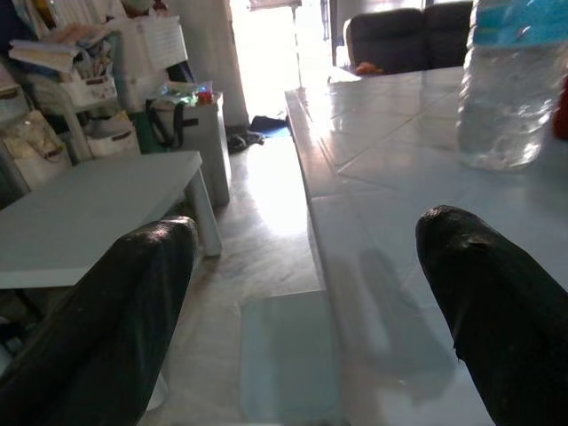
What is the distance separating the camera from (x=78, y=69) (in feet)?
4.079

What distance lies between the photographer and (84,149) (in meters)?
1.355

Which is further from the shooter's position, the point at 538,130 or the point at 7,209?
the point at 7,209

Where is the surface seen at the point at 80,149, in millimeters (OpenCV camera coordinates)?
(-784, -231, 1352)

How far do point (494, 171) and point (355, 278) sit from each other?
7.18 inches

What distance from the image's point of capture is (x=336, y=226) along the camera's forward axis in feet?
0.782

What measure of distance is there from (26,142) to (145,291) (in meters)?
1.442

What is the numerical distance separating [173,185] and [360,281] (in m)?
0.933

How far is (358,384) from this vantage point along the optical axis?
14.3 centimetres

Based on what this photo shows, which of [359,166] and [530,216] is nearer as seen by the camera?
[530,216]

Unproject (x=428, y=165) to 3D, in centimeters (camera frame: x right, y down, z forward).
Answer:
(12.6, -4.0, 31.9)

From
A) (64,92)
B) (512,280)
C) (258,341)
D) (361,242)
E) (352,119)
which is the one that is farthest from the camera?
(64,92)

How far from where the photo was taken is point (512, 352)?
64 mm

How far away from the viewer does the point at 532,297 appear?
0.061 metres

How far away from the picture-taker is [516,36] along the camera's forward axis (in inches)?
9.73

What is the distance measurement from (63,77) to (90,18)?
563mm

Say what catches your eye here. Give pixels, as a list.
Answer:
- water bottle [514, 83]
- dark sofa [399, 35]

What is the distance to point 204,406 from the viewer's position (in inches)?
34.80
